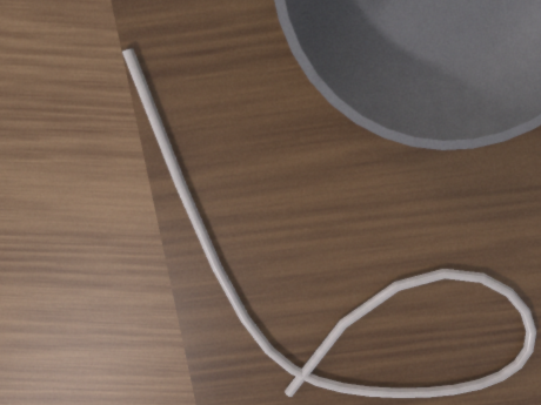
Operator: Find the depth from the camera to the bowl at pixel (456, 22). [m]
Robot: 0.184m, roughly.
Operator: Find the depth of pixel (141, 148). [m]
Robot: 0.203m, roughly.
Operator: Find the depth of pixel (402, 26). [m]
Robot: 0.185m, roughly.
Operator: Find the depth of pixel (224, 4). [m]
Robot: 0.189m, roughly.
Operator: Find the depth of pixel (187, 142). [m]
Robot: 0.201m, roughly.
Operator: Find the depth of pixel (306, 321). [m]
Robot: 0.218m, roughly.
